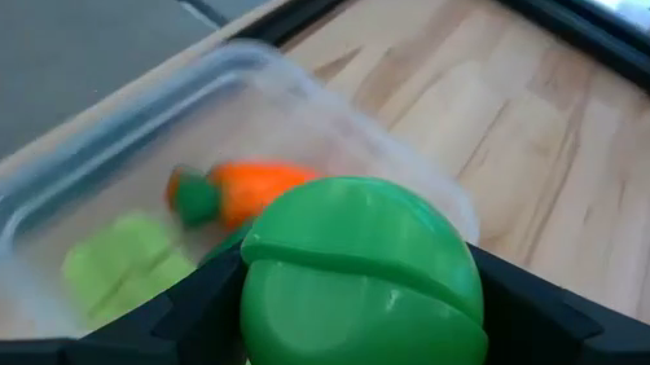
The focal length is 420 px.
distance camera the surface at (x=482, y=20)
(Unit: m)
It's 0.442 metres away.
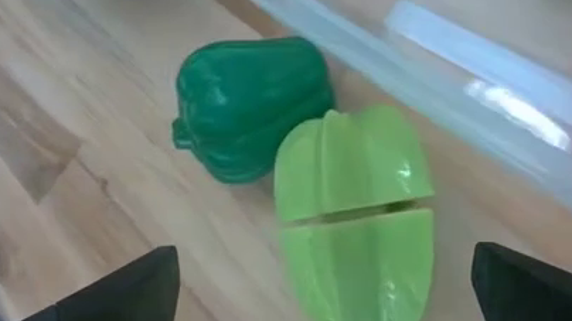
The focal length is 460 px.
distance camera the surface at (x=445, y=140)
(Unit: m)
It's 0.160 metres away.
